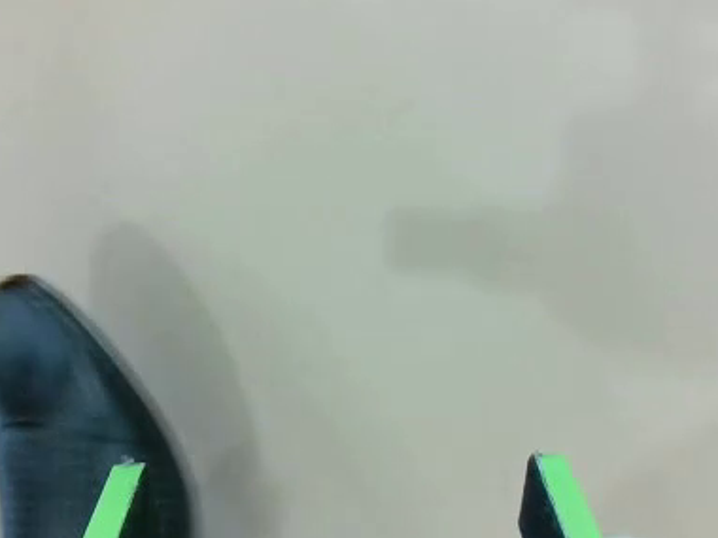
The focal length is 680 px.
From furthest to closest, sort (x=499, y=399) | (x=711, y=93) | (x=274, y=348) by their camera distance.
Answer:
(x=274, y=348)
(x=499, y=399)
(x=711, y=93)

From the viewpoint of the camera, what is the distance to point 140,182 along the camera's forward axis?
34.3 cm

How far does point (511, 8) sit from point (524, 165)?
71mm

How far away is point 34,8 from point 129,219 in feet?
0.457

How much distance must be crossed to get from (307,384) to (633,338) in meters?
0.161

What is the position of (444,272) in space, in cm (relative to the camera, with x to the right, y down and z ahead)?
(4.0, 0.2, 31.3)

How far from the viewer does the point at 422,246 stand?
31.4cm

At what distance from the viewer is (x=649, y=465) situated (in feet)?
0.999

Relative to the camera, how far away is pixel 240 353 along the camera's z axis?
1.136 feet

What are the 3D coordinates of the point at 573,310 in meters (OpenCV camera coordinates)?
(0.098, 0.019, 0.302)

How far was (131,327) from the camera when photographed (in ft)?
1.180

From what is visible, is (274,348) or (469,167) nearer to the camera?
(469,167)

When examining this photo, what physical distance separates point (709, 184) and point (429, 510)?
21.0cm

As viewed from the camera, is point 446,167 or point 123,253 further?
point 123,253

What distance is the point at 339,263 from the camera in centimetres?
32.5

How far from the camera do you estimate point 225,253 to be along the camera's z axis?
0.338 meters

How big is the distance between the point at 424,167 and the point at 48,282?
0.225 m

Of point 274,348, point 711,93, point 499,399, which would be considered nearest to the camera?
point 711,93

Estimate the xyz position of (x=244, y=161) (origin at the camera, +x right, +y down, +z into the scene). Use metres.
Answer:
(-0.055, -0.053, 0.328)

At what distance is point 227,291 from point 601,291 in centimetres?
18.2

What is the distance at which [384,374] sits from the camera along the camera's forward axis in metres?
0.329

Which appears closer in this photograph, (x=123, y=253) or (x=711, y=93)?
(x=711, y=93)

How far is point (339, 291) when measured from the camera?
0.328 metres
